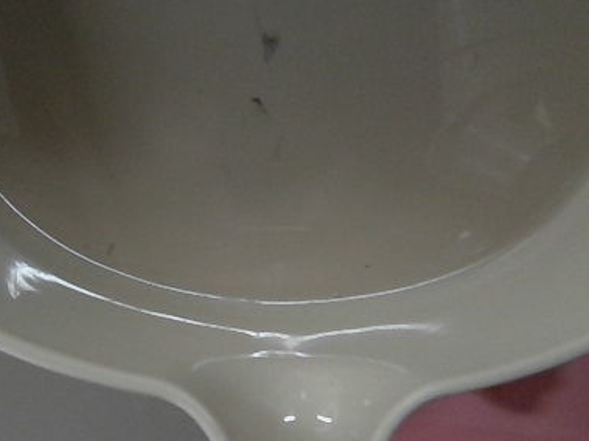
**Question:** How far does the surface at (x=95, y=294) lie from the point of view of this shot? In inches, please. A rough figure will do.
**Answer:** 7 inches

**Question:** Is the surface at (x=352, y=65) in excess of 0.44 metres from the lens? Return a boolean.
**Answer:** False

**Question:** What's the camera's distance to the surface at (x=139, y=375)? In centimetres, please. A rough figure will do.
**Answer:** 14 centimetres

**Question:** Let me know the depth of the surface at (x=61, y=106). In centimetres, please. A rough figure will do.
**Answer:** 19 centimetres

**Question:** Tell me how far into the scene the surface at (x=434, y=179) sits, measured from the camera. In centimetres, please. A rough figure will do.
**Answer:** 20 centimetres

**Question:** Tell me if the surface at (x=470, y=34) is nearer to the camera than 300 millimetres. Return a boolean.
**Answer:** True

